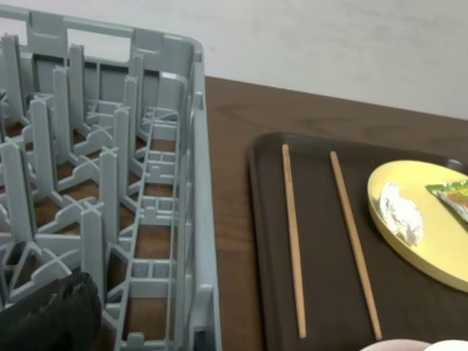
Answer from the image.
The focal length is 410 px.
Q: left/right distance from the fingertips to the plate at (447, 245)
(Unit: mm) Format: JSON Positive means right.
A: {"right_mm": 157}
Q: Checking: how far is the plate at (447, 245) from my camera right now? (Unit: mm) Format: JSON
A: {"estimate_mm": 383}
